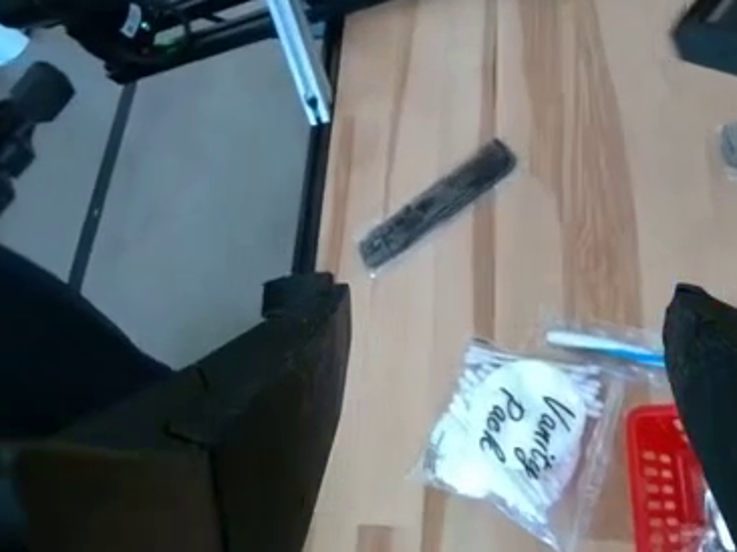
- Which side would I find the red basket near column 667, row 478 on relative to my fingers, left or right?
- Right.
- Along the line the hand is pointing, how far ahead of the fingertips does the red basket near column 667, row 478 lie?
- 0.15 m.
